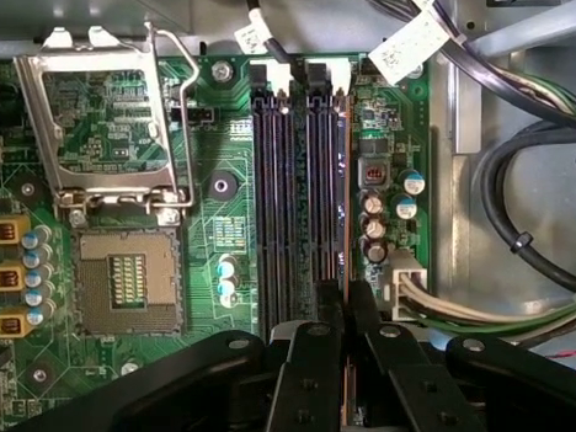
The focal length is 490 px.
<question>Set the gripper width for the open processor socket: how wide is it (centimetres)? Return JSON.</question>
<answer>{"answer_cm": 3.9}</answer>
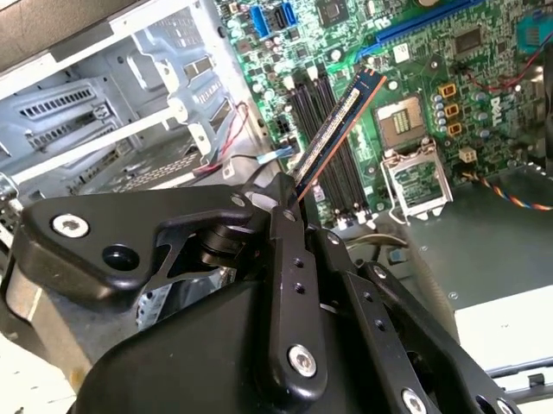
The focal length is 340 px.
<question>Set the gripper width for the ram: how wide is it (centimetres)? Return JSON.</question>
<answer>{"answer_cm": 1.1}</answer>
